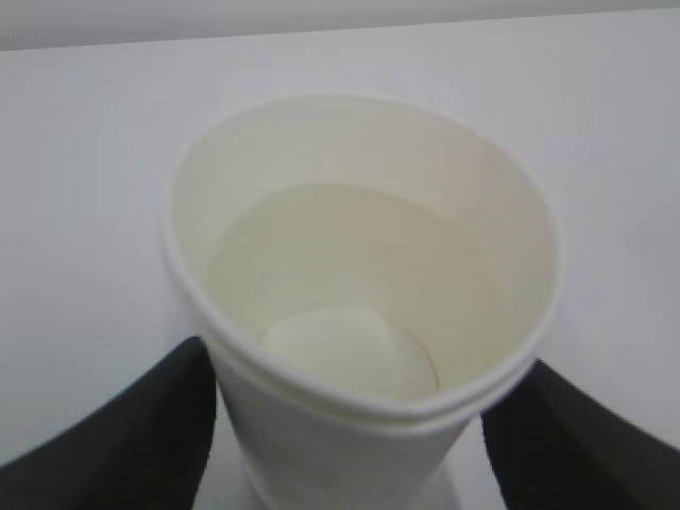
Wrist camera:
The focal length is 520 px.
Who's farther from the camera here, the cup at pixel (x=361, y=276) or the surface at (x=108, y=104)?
The surface at (x=108, y=104).

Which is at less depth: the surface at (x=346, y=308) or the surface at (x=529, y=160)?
The surface at (x=346, y=308).

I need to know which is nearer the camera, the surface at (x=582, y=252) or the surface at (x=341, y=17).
The surface at (x=582, y=252).

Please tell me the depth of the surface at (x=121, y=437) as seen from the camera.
About 7.8 centimetres.

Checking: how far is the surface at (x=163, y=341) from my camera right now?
About 17.4 centimetres.

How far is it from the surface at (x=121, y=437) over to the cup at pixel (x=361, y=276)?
About 8.6 centimetres.

